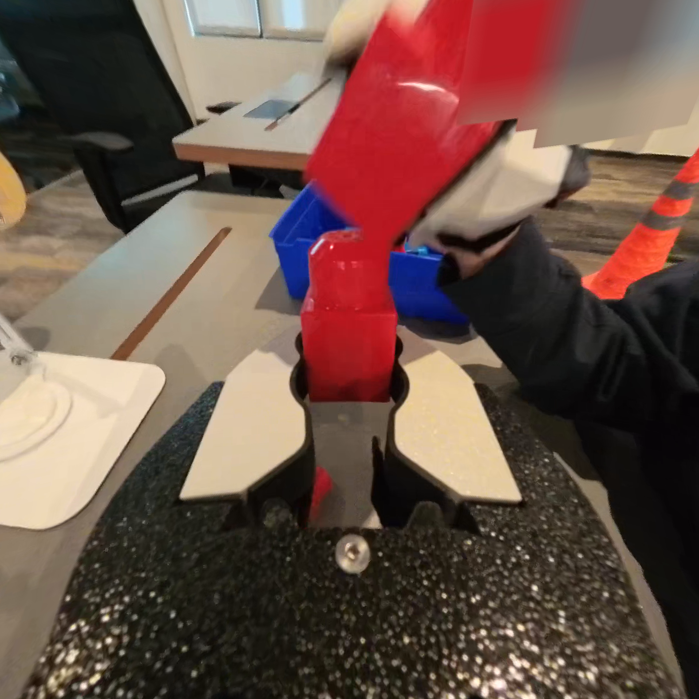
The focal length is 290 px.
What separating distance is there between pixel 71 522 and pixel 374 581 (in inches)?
12.63

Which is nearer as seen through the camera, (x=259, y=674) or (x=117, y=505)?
(x=259, y=674)

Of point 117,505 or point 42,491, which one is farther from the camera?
point 42,491

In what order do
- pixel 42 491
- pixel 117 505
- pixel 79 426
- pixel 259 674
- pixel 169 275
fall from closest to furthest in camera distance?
pixel 259 674 → pixel 117 505 → pixel 42 491 → pixel 79 426 → pixel 169 275

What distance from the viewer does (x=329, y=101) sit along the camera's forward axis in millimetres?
967

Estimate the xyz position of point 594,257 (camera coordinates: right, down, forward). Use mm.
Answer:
(1536, -577, 1839)

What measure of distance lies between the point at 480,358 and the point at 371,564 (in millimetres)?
368

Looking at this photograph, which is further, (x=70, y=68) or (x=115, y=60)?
(x=115, y=60)

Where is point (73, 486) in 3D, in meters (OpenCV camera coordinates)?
(-0.241, 0.119, 0.256)

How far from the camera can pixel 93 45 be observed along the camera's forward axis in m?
0.942

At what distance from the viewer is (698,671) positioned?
198 millimetres

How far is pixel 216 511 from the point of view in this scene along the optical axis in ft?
0.196

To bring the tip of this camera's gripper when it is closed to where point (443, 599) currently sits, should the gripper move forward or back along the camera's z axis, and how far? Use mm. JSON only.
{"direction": "back", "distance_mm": 99}

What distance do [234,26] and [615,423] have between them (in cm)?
448.4

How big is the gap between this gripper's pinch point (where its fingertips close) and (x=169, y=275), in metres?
0.447

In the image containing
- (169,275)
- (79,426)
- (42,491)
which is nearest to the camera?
(42,491)

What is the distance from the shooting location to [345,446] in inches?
11.56

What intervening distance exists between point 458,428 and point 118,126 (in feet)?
4.890

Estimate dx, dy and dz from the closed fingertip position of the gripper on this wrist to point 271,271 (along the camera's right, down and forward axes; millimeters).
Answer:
(-130, -121, 341)

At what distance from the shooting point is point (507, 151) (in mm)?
72

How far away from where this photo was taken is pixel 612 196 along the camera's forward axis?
99.14 inches

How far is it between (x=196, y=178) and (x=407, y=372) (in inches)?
62.57

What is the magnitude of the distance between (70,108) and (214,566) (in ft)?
4.743

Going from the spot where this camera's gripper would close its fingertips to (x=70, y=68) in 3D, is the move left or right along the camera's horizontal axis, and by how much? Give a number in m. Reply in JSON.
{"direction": "left", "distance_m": 0.862}

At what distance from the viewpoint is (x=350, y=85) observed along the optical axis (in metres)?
0.064

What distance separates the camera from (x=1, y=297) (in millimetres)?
1395

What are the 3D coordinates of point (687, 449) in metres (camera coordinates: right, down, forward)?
(0.264, 0.078, 0.229)
